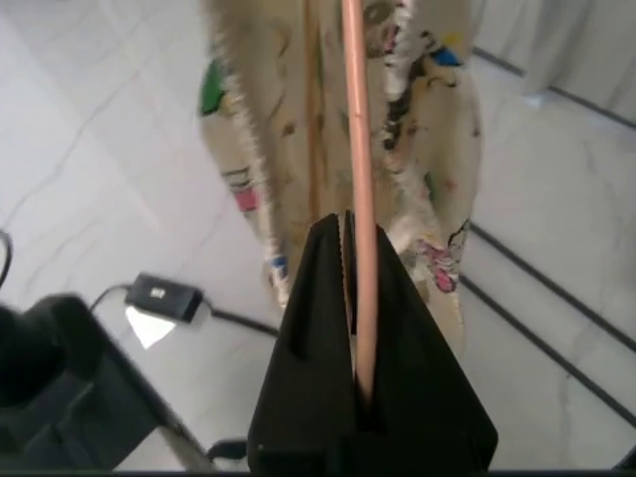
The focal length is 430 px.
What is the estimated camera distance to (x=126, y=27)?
212.0cm

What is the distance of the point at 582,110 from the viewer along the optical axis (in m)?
1.389

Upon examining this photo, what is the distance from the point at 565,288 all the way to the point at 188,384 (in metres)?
0.994

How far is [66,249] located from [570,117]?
1.711 meters

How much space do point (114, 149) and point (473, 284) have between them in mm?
1384

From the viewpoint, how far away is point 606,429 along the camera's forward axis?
909 millimetres

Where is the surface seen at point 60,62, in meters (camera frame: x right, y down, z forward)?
(-1.271, -0.867, 2.063)

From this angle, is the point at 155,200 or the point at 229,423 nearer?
the point at 229,423

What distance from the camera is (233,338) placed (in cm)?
114.9

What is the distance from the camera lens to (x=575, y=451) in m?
0.898

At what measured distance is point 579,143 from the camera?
1.324 metres

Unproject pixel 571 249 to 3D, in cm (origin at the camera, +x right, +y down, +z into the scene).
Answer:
(67.1, 2.9, 114.7)

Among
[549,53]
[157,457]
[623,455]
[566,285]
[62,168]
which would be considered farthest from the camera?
[62,168]

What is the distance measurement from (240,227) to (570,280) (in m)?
0.930

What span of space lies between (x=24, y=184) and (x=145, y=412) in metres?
1.627

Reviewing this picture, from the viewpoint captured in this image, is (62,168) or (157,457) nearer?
(157,457)

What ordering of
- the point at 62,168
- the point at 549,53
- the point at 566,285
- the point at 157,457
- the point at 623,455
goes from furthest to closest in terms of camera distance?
the point at 62,168, the point at 549,53, the point at 566,285, the point at 623,455, the point at 157,457

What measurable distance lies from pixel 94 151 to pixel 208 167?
52.6 centimetres

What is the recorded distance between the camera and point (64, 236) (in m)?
1.455

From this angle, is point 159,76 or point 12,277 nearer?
point 12,277

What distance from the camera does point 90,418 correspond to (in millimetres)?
405

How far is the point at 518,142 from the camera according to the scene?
1.369 meters

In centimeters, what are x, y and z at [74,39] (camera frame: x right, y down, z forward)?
(-125.2, -102.7, 215.5)
